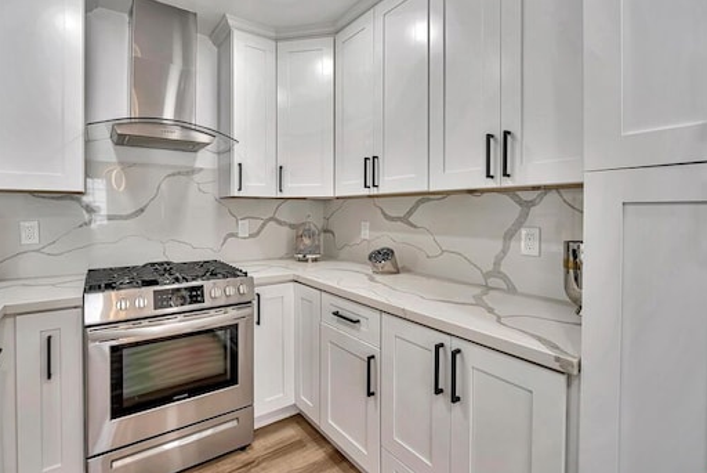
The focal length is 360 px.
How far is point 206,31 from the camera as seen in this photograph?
2280mm

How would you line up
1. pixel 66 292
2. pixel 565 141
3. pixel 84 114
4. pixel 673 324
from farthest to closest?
pixel 84 114 → pixel 66 292 → pixel 565 141 → pixel 673 324

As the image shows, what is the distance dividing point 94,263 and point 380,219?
70.2 inches

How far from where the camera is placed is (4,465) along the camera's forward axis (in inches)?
53.7

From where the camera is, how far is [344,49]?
7.17ft

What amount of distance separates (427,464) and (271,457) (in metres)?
0.91

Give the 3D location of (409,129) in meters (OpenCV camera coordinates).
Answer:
(0.27, -0.53, 1.78)

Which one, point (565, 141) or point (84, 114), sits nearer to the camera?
point (565, 141)

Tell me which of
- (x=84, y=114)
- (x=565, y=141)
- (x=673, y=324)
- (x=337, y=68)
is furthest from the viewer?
(x=337, y=68)

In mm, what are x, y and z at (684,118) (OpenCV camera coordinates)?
(674, -245, 790)

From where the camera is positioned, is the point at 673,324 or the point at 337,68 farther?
the point at 337,68

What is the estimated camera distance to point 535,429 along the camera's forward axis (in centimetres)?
108

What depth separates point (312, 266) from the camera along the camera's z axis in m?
2.46

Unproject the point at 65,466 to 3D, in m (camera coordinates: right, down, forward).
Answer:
(-1.25, 0.99, 1.49)

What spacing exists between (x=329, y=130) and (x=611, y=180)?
5.52 feet

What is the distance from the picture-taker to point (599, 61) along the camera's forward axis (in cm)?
90

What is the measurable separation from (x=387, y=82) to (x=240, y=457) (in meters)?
2.12

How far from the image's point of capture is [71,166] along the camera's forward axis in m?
1.67

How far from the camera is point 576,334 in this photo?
3.88 ft

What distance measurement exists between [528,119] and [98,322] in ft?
6.17

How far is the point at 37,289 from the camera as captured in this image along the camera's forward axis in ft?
5.19

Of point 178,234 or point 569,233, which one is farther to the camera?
point 178,234

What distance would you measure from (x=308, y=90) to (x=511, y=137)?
1408 millimetres
